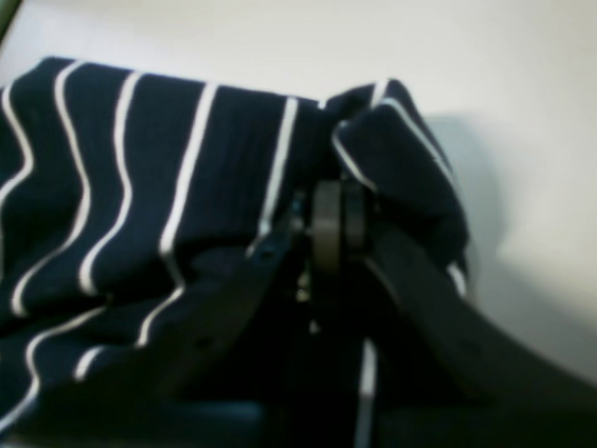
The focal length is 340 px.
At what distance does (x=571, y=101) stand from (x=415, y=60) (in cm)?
6.0

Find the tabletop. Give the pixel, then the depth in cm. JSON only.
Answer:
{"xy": [588, 124], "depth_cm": 9.8}

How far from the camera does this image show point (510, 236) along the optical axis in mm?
103

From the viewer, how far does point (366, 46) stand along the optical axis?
0.151 m

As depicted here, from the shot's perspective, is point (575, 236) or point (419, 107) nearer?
point (575, 236)

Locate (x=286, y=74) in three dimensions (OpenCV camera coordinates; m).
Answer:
(-0.006, -0.075, 0.174)

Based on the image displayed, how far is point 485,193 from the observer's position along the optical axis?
11.0 centimetres

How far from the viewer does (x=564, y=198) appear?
9.7 centimetres

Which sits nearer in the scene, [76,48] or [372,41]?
[372,41]

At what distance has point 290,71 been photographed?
0.173 m

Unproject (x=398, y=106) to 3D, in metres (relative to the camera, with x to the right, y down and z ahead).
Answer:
(0.033, -0.038, 0.107)

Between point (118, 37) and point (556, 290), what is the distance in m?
0.338

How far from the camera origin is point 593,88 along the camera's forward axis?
100 millimetres

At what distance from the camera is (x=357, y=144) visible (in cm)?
10.8

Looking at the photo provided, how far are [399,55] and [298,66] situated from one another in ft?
0.172

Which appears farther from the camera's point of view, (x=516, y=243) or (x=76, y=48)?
(x=76, y=48)

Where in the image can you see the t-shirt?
(141, 168)

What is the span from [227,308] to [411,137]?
0.075 metres

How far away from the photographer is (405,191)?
0.336 ft
